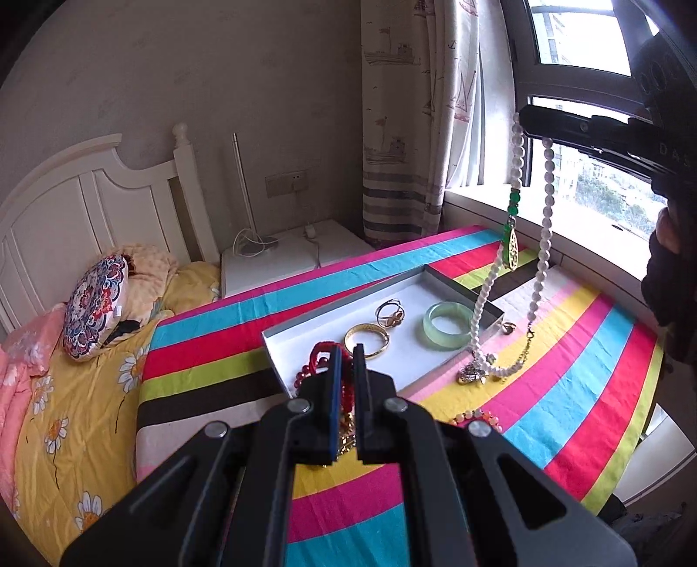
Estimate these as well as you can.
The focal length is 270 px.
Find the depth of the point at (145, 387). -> 11.7 inches.
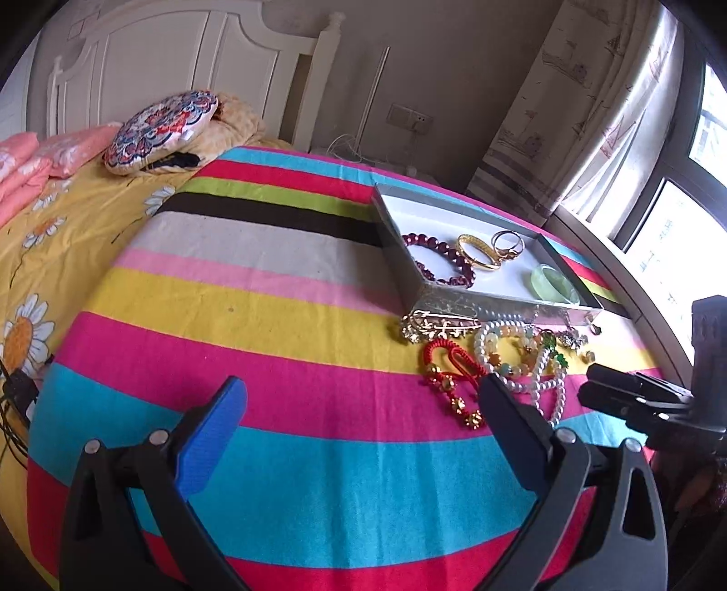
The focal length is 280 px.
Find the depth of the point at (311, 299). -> 7.3 inches.
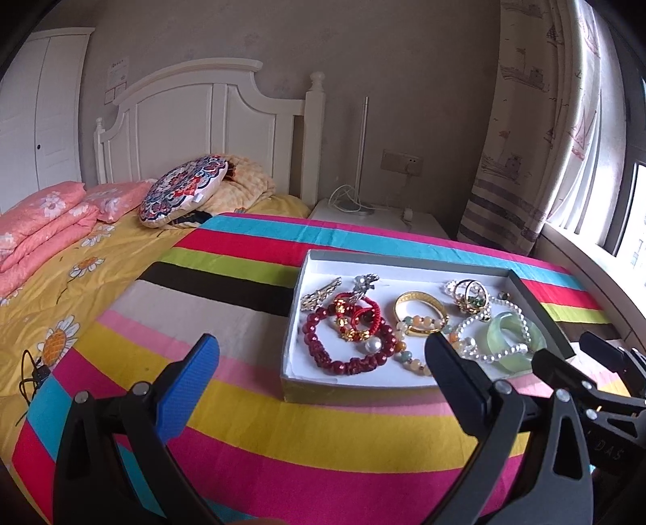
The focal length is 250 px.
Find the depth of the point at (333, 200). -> 39.4 inches.
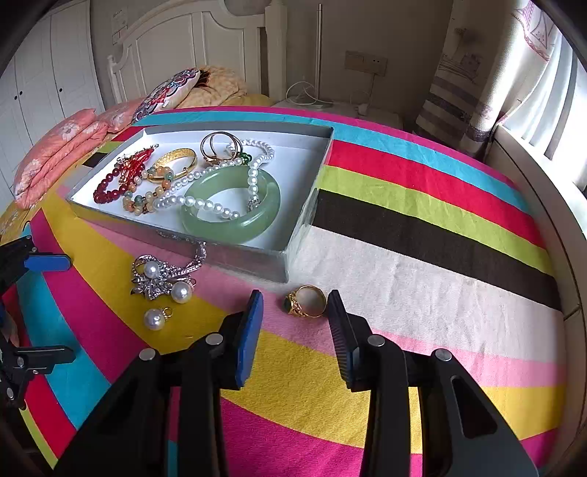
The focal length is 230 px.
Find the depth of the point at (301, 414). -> 3.5 inches.
